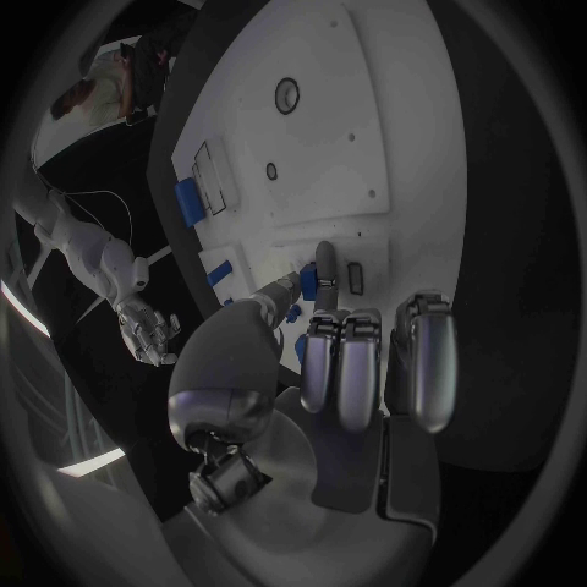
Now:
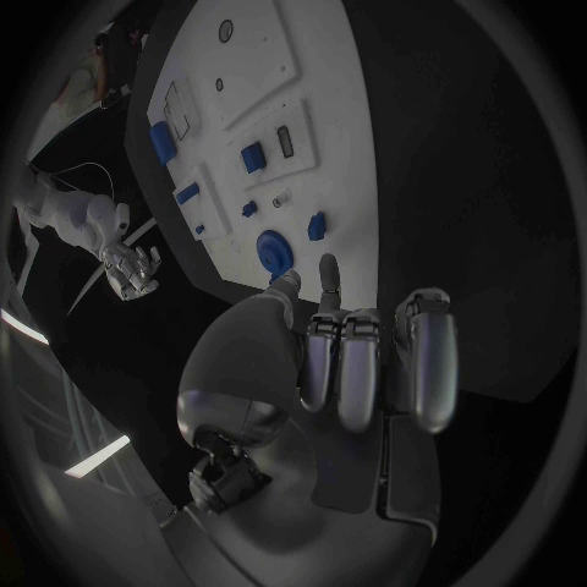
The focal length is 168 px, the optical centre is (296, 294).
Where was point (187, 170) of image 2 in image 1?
[218, 241]
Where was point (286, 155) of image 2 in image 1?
[353, 292]
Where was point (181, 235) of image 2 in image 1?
[203, 287]
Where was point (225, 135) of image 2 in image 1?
[272, 229]
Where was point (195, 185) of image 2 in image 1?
[227, 264]
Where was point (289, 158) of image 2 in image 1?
[356, 295]
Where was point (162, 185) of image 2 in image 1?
[185, 234]
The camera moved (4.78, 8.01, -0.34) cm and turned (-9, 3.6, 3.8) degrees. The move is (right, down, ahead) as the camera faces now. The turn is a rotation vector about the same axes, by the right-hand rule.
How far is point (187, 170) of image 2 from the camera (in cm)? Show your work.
In image 1: (218, 241)
Lens distortion: too large to triangulate
Depth: about 23.8 cm
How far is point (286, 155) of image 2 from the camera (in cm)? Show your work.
In image 1: (353, 292)
Lens distortion: too large to triangulate
Depth: about 14.0 cm
